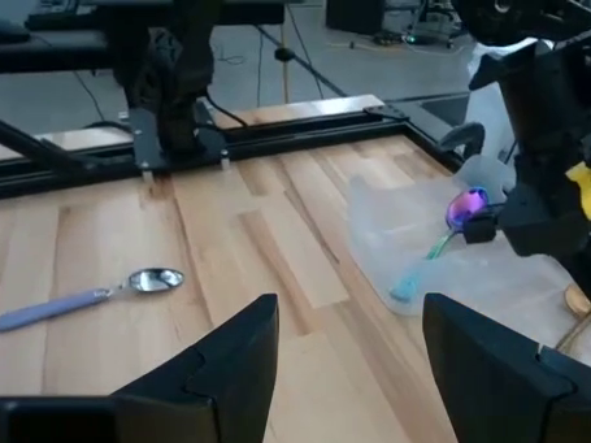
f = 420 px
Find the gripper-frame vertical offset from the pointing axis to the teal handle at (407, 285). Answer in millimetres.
You'd move 141 mm down.
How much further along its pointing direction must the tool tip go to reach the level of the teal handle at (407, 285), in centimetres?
29.0 cm.
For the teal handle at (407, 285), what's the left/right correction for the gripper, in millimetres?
Something like 80 mm right.
